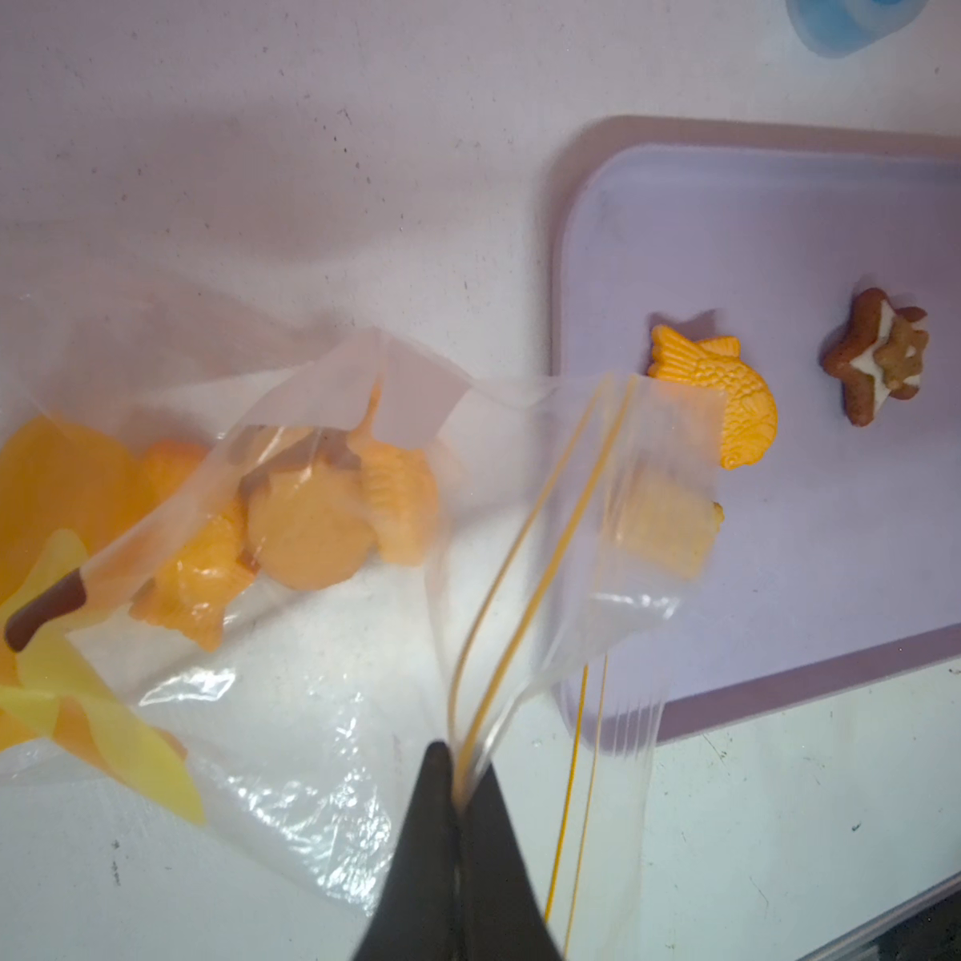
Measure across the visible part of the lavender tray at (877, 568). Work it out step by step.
True span ~ 23.0 cm
Edge pixels: (828, 692), (854, 154)
Span in pixels = sqrt((854 - 828)**2 + (692 - 154)**2) = 539 px
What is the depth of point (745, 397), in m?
0.210
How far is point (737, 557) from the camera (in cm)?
24.3
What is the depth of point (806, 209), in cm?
21.7
